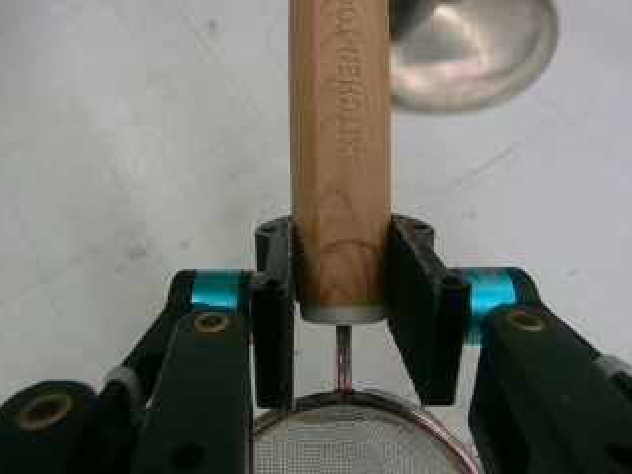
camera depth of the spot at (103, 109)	222 mm
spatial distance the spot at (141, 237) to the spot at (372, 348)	112 mm
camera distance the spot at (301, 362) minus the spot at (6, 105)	-56 mm
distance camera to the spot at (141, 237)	191 mm
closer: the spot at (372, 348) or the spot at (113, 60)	the spot at (372, 348)
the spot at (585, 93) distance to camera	225 mm
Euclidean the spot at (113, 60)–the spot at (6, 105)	62 mm
